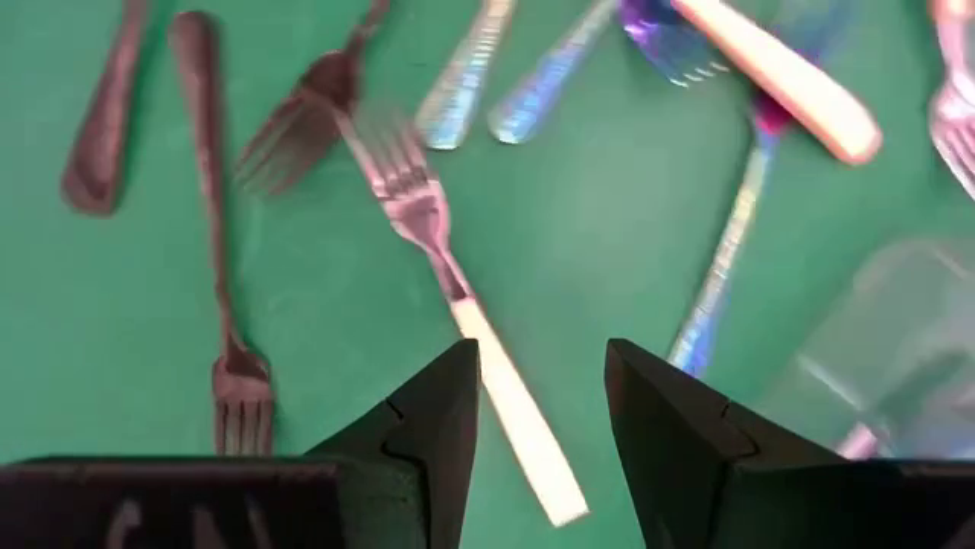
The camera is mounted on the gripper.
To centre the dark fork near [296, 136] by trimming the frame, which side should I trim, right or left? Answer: right
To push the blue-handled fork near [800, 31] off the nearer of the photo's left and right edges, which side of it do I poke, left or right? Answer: left
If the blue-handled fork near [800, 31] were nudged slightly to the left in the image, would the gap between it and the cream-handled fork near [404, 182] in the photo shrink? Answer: yes
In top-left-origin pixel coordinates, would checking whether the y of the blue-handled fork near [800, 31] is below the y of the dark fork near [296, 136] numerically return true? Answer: yes
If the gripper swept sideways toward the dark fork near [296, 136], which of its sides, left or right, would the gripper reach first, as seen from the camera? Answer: right
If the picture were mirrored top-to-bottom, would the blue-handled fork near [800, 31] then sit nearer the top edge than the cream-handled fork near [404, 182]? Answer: no
